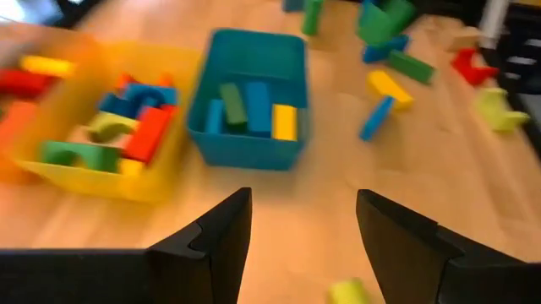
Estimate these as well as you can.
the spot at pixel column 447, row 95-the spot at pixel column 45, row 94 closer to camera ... The spot at pixel column 45, row 94
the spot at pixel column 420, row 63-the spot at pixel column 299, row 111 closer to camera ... The spot at pixel column 299, row 111
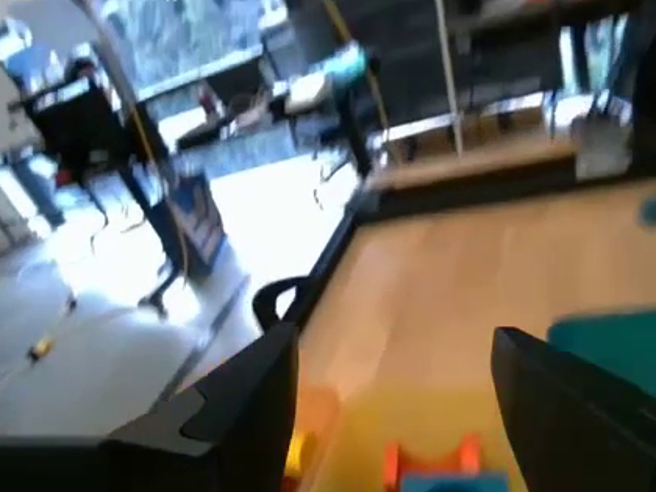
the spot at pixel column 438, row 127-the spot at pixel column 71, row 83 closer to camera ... The spot at pixel column 71, row 83
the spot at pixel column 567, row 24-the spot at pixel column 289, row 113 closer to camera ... The spot at pixel column 567, row 24
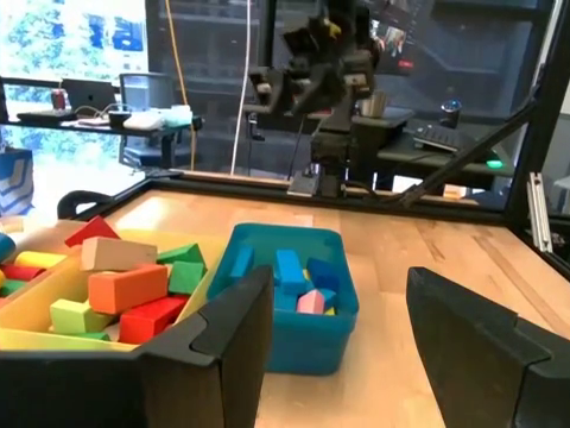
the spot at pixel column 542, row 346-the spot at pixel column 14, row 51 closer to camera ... The spot at pixel column 542, row 346
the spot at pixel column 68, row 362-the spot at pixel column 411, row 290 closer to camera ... The spot at pixel column 68, row 362
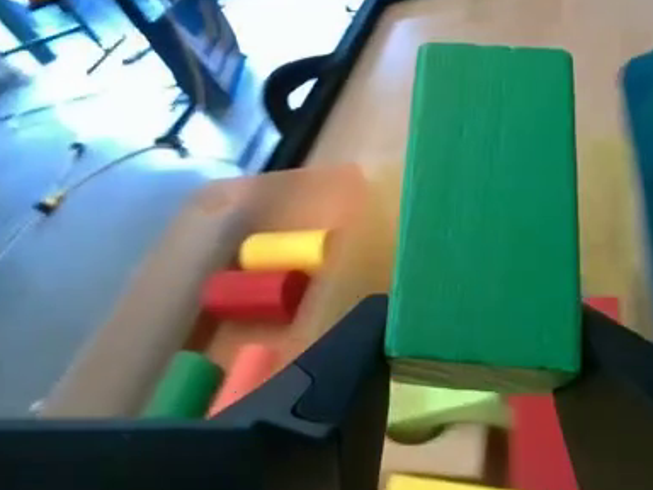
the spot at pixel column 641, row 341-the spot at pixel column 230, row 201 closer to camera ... The spot at pixel column 641, row 341
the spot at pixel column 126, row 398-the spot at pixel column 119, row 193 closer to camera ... The spot at pixel column 126, row 398
